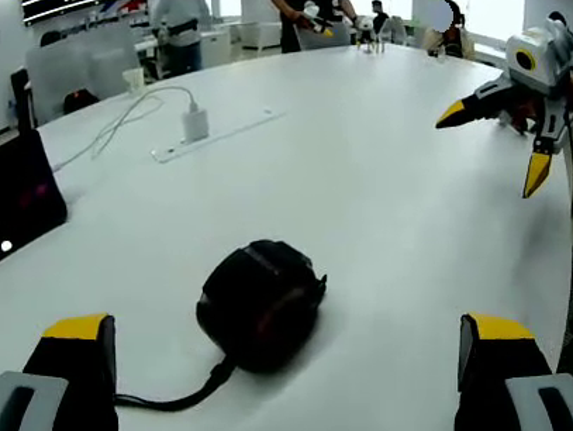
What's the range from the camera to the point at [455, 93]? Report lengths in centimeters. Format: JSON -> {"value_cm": 78.9}
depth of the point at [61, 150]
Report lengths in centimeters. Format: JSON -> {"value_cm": 53.8}
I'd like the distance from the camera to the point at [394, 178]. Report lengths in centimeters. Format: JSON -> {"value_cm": 40.9}
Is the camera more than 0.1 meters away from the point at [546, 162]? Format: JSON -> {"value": true}
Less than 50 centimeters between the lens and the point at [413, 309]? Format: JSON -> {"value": true}
